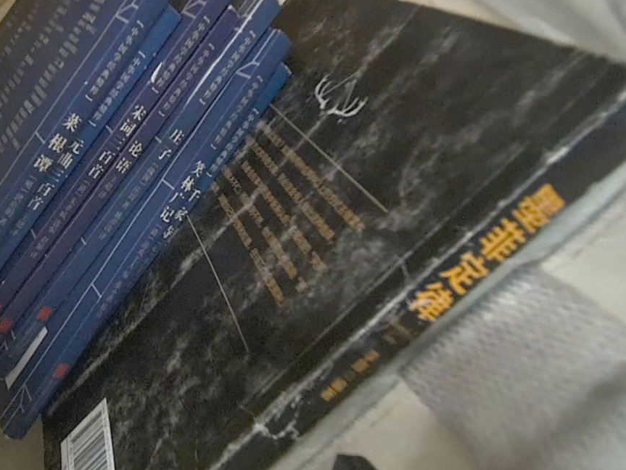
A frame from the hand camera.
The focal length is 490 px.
- what is distance of the black book at (343, 226) to the camera
- around 15 centimetres
- How far into the scene is point (439, 249), counting from the camera?
- around 14 centimetres
- I need to know which is nearer the camera, point (538, 182) or point (51, 102).
- point (538, 182)
- How far does point (218, 424) lie from the point of view of this shot?
- around 15 centimetres
